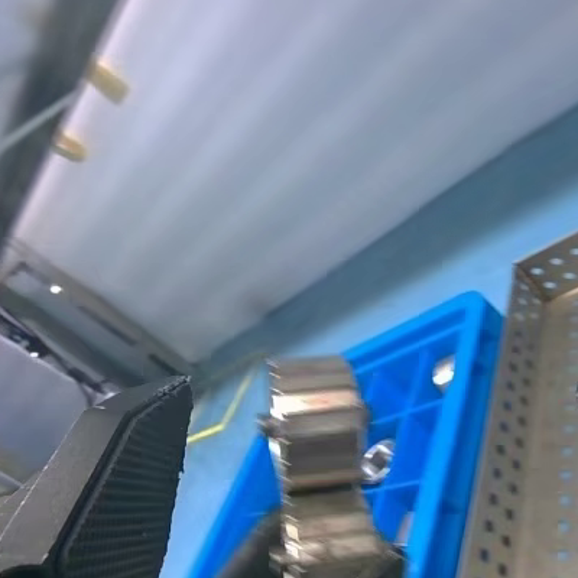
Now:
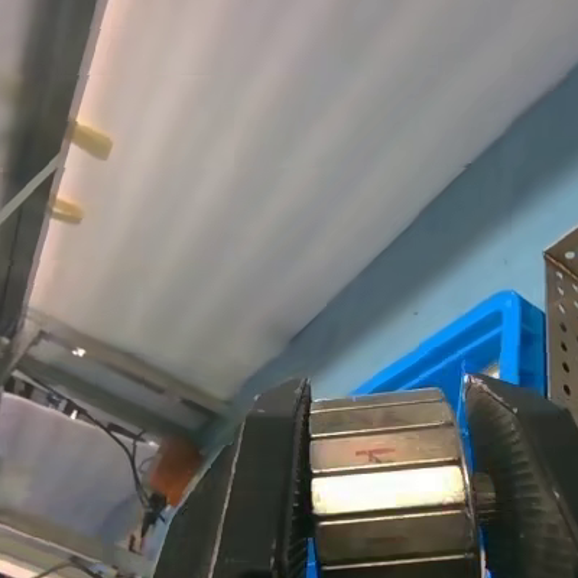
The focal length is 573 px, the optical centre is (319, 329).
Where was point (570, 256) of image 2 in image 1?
[536, 272]
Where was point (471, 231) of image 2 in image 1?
[455, 239]
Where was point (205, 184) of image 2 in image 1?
[211, 148]
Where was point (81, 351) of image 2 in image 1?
[58, 289]
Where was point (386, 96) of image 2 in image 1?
[399, 96]
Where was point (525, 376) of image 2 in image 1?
[477, 368]
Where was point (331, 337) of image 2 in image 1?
[305, 317]
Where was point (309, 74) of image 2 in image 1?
[330, 61]
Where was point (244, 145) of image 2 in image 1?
[256, 117]
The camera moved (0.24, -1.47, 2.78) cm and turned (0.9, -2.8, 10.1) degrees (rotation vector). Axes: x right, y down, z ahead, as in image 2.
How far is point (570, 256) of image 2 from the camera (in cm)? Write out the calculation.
Same point in image 1: (536, 272)
Lens distortion: small
With the camera's turn undone = (536, 272) rotated by (-0.9, 2.8, -10.1) degrees = (555, 240)
Parallax in y = 240 − 256 = -16 px
Pixels from centre = 240 − 329 = -89 px
Depth = (focal length × move down − pixels from centre × move ahead) ÷ parallax = (573 × (-1.47) − (-89) × 2.78) ÷ (-16) = (-842.31 − (-247.42)) ÷ (-16) = -594.89 ÷ (-16) = 37.2 cm
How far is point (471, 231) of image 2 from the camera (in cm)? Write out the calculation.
Same point in image 1: (455, 239)
Lens distortion: small
With the camera's turn undone = (455, 239) rotated by (-0.9, 2.8, -10.1) degrees = (467, 222)
Parallax in y = 222 − 231 = -9 px, too small to triangulate
Estimated depth ≈ 57.9 cm
